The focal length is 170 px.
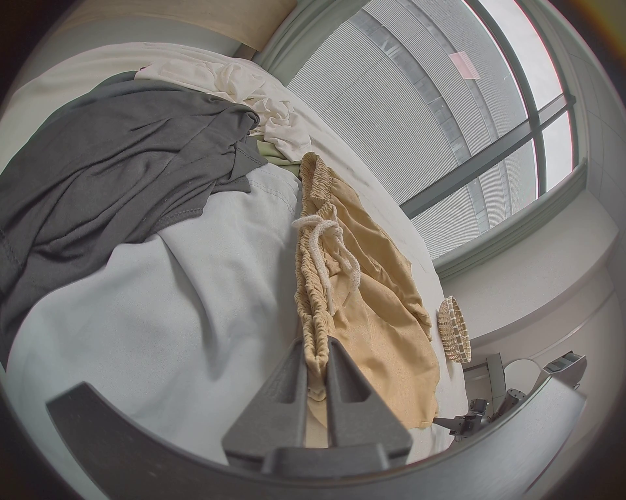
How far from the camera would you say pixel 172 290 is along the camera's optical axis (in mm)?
73

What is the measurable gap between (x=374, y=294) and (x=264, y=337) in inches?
5.99

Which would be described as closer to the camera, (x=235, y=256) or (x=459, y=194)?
(x=235, y=256)

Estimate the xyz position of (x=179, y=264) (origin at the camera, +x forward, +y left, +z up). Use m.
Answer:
(0.081, 0.076, -0.008)

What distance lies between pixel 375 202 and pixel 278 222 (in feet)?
1.529

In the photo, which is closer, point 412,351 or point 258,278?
point 258,278

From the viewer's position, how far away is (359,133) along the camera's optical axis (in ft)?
3.155

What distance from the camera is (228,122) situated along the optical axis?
0.520 feet

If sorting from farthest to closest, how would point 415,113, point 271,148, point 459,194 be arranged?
point 459,194, point 415,113, point 271,148

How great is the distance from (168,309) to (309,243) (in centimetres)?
10.0

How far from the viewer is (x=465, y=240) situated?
55.09 inches

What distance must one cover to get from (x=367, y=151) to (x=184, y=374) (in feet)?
4.326

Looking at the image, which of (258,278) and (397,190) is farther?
(397,190)

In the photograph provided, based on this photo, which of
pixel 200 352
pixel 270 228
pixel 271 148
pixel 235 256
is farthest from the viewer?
pixel 271 148

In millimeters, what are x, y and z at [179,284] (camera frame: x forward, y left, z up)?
(77, 73, -19)

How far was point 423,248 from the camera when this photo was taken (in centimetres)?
108.1

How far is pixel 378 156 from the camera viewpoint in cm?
106.4

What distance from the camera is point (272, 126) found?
0.735 feet

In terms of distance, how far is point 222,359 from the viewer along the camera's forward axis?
0.084m

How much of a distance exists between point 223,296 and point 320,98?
1214 mm

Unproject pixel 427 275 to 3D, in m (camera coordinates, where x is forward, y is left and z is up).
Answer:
(0.717, -0.555, -0.123)

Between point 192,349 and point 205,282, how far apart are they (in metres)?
0.038

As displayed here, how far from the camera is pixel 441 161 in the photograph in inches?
40.33
